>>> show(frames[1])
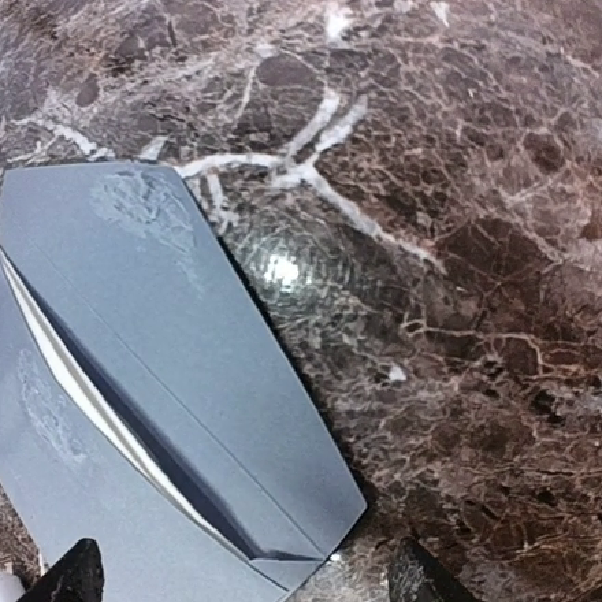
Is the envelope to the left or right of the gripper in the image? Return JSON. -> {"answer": "left"}
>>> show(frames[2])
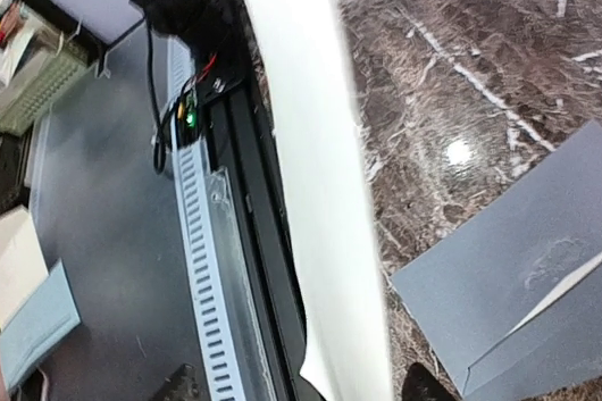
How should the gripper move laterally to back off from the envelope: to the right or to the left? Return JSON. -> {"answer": "left"}
